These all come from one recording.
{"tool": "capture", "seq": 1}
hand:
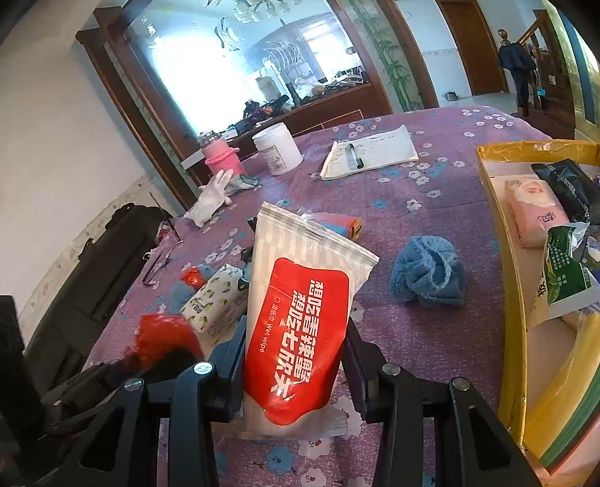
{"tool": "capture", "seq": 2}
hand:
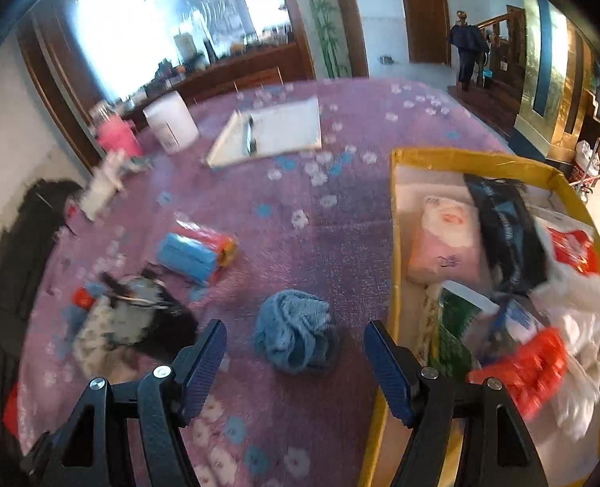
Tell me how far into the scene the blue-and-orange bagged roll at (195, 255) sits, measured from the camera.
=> about 20.7 cm
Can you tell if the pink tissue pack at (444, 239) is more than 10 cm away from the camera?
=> yes
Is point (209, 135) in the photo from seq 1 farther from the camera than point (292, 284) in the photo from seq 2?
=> yes
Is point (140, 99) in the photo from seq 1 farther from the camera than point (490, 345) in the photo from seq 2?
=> yes
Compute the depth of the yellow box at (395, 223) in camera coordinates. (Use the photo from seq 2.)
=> about 15.8 cm
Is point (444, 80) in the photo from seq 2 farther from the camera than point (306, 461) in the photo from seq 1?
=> yes
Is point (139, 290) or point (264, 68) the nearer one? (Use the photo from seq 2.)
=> point (139, 290)
